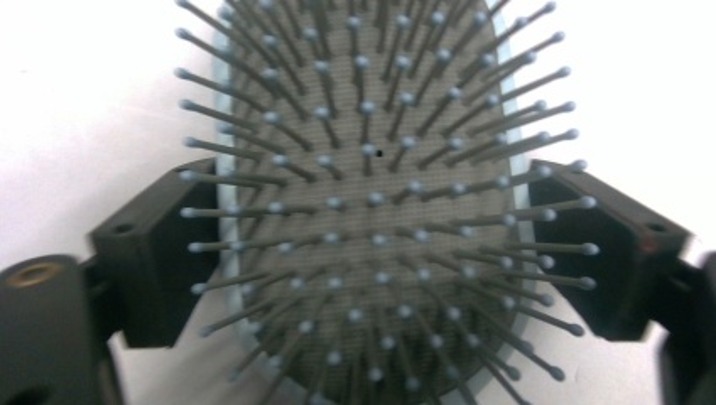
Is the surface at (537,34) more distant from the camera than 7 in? no
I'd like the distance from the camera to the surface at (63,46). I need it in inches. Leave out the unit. 3.9
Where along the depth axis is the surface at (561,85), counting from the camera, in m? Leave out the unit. 0.105
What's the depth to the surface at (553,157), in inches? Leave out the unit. 4.1
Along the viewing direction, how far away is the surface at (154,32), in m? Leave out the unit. 0.101
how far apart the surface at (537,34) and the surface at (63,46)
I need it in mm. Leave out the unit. 133
